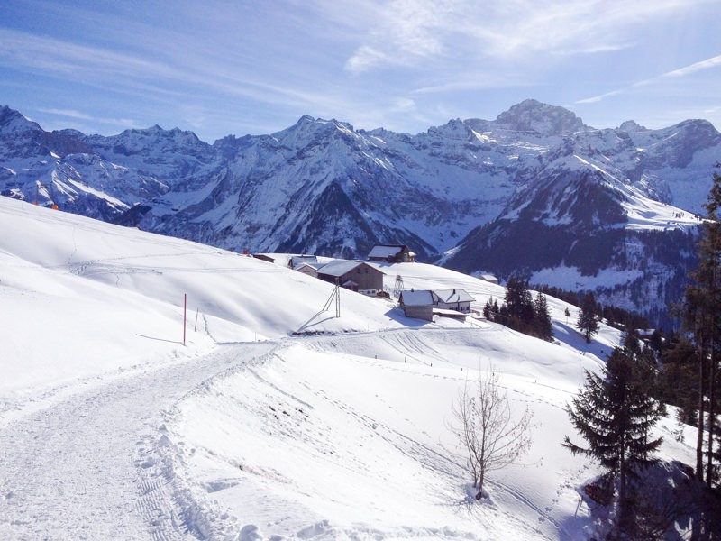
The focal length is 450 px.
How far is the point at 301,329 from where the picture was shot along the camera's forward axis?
1887 inches

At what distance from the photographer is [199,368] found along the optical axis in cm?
2397

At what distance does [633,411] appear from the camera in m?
20.8

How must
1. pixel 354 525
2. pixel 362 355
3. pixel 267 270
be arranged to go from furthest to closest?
pixel 267 270
pixel 362 355
pixel 354 525

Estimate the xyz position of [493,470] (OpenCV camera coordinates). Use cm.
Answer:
(619, 930, 2089)

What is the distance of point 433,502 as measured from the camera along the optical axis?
16000mm

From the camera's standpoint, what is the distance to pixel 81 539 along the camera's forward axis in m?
8.31

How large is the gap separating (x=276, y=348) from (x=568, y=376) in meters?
37.5

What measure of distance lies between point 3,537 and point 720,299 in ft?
93.1

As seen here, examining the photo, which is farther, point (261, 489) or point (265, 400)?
point (265, 400)

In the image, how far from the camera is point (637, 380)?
20672 millimetres

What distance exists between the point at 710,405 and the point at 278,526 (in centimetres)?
2385

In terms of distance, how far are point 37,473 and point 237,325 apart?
32836 millimetres

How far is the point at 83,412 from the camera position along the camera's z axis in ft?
50.8

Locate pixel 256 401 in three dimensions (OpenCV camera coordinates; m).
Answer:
(-4.54, 5.72, 19.58)

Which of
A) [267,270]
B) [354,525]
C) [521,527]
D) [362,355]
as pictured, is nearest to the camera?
[354,525]

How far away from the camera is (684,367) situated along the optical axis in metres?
23.3

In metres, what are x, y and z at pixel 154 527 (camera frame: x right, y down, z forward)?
(-4.02, 5.02, 8.76)

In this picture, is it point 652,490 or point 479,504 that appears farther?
point 652,490

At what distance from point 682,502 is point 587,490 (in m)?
4.84

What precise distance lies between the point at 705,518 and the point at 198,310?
136ft

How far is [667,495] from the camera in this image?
2183cm

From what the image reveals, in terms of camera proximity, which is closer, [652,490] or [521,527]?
[521,527]
